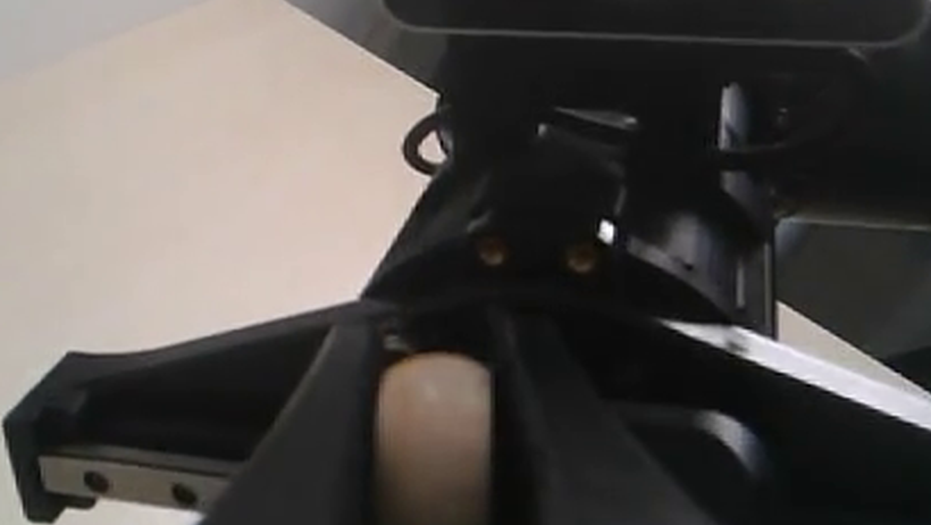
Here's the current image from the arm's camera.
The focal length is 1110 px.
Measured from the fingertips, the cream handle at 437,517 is 34 mm away.
